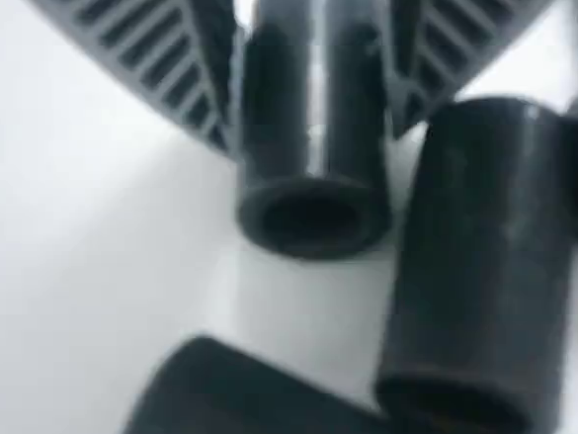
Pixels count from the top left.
Input: Compare the depth of the point at x=213, y=103 and the point at x=340, y=243; which is closer to the camera? Format: JSON
Output: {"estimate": "point at x=213, y=103"}
Input: At what distance from the camera does the point at x=178, y=117 appear (millimetres)? A rough figure will do. Format: JSON
Output: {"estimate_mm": 112}
Input: I'm wondering how far the point at x=340, y=243 is from the point at x=213, y=103. Give it in millimetres. A rough figure will do. Format: JSON
Output: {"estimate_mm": 58}
Input: From this vantage point, how far off is the point at x=170, y=105 (millimetres)? A rough figure will do. Format: JSON
Output: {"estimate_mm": 110}
